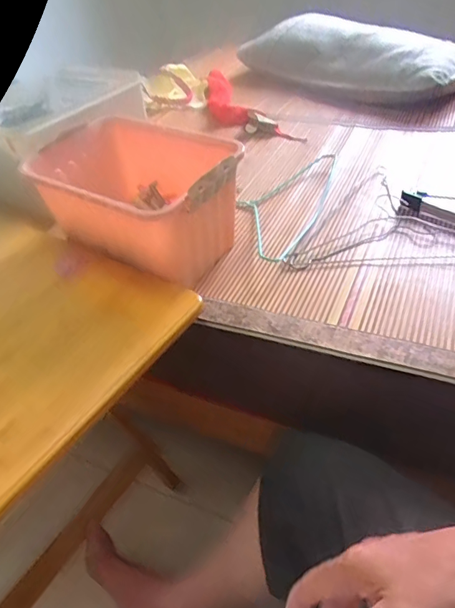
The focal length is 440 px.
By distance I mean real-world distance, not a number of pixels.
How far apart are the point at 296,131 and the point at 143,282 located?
0.713m

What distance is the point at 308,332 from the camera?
0.599 m

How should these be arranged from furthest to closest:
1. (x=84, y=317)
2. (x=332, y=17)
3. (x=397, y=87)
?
(x=332, y=17) > (x=397, y=87) > (x=84, y=317)

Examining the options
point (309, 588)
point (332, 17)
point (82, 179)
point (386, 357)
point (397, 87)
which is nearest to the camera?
point (309, 588)

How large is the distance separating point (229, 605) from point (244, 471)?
27.8 centimetres

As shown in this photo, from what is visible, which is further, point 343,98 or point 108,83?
point 343,98

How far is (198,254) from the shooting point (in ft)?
2.213

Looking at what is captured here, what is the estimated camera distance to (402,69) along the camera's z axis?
1114mm

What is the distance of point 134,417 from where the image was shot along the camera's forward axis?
0.924 metres

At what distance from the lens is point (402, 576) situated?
0.303 meters

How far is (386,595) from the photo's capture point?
30.1cm

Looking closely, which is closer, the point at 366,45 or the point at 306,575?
the point at 306,575

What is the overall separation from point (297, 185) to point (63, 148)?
477 millimetres

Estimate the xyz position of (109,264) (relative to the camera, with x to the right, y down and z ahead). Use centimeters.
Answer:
(-18.3, -6.0, 67.6)

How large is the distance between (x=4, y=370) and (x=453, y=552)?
1.687 ft

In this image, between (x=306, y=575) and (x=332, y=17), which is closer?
(x=306, y=575)

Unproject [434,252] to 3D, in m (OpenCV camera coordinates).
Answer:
(0.349, -0.087, 0.737)

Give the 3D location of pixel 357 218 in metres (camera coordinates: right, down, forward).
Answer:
(0.250, -0.164, 0.842)

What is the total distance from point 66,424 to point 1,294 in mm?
286

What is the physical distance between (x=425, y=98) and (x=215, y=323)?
983 mm

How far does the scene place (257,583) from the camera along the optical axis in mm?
610

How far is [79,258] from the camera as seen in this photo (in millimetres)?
694

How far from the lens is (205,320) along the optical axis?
0.649 metres
